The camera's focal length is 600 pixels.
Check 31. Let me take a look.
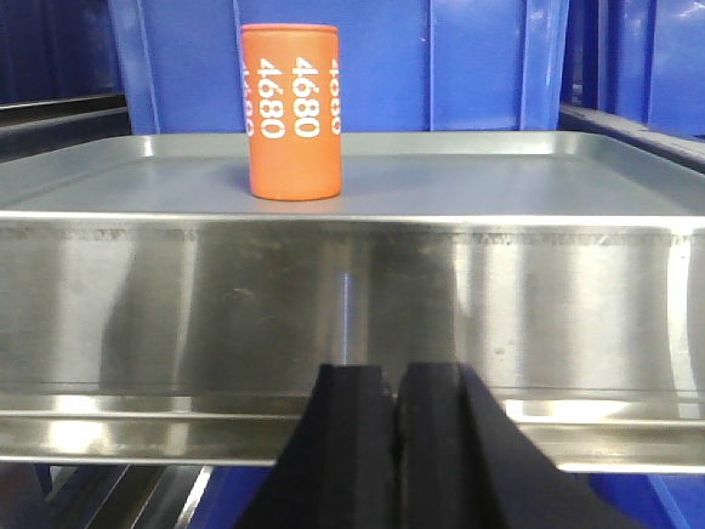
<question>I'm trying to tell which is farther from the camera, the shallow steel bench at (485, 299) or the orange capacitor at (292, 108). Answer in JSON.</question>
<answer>{"result": "orange capacitor"}</answer>
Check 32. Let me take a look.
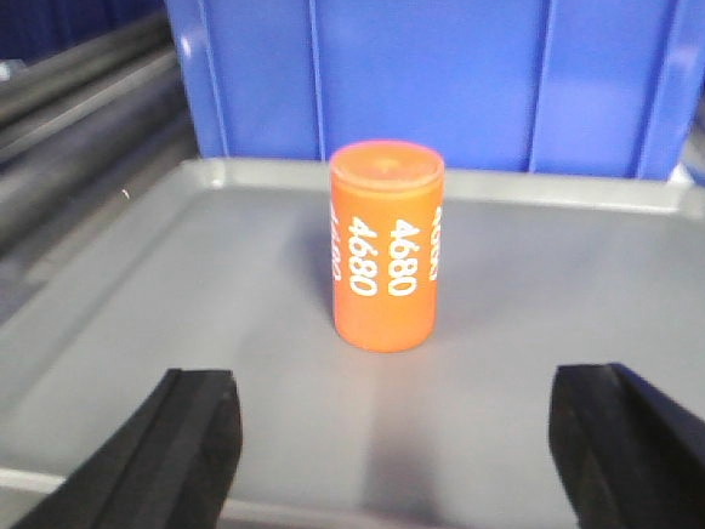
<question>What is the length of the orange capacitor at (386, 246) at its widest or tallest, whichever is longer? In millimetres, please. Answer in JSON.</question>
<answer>{"result_mm": 91}</answer>
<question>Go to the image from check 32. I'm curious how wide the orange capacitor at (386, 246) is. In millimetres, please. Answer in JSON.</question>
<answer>{"result_mm": 45}</answer>
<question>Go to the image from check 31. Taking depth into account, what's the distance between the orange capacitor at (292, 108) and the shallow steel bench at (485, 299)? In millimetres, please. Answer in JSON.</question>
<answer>{"result_mm": 138}</answer>
